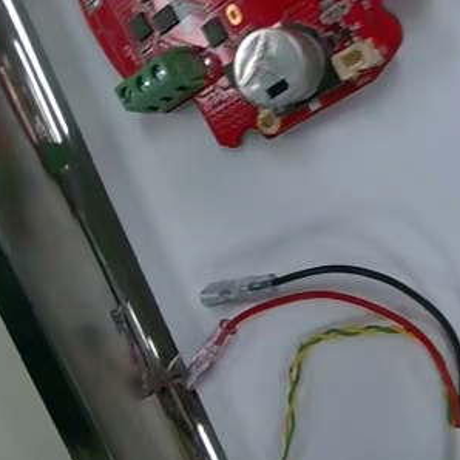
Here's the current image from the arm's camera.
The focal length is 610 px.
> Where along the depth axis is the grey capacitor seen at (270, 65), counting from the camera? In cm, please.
About 12.5cm.
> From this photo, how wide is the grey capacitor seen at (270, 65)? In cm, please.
About 2.0cm.
